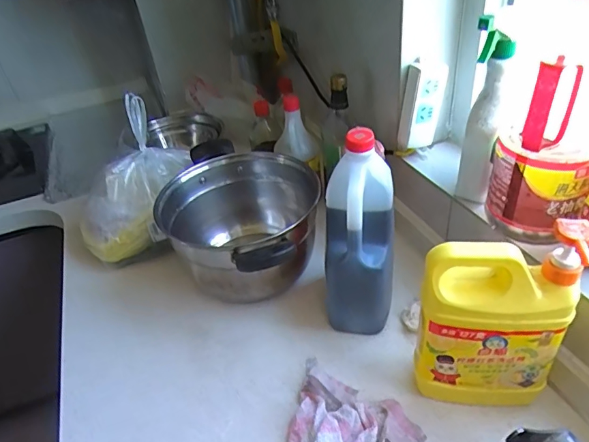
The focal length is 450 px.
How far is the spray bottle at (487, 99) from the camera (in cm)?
58.5
